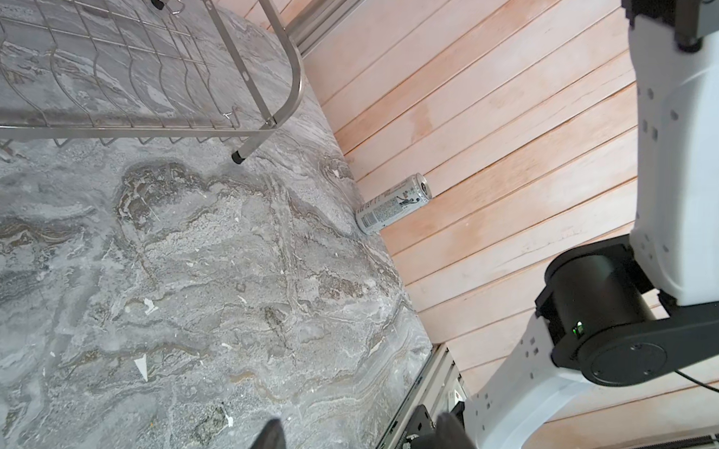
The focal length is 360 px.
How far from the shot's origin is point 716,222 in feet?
0.73

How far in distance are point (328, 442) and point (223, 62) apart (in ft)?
1.75

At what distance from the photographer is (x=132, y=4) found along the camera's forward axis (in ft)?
1.54

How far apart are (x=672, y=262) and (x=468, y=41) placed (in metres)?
0.62

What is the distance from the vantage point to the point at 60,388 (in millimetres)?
252

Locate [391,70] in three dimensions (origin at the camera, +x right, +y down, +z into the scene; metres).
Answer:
(0.070, -0.318, 0.808)

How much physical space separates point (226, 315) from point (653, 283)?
0.38 metres

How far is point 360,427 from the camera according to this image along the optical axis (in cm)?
47.8

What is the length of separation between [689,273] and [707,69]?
0.14 metres

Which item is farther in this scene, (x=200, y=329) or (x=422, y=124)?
(x=422, y=124)

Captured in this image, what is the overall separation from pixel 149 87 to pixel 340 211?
14.04 inches

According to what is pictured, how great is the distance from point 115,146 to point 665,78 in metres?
0.44

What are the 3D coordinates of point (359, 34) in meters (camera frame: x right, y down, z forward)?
(0.000, -0.399, 0.826)

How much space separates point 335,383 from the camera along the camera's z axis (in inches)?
18.70

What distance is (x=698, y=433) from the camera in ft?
2.12

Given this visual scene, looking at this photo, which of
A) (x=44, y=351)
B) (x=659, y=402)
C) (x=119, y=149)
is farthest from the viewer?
(x=659, y=402)

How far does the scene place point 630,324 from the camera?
27.0 centimetres

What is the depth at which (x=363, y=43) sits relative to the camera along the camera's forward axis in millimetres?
826

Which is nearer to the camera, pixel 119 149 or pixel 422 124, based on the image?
pixel 119 149

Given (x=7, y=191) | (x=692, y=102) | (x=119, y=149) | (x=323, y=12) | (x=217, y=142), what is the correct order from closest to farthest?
(x=692, y=102) → (x=7, y=191) → (x=119, y=149) → (x=217, y=142) → (x=323, y=12)

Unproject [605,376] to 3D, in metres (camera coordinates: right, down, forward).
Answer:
(0.201, 0.116, 0.295)

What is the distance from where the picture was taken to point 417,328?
2.422 feet

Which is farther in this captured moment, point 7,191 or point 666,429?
point 666,429
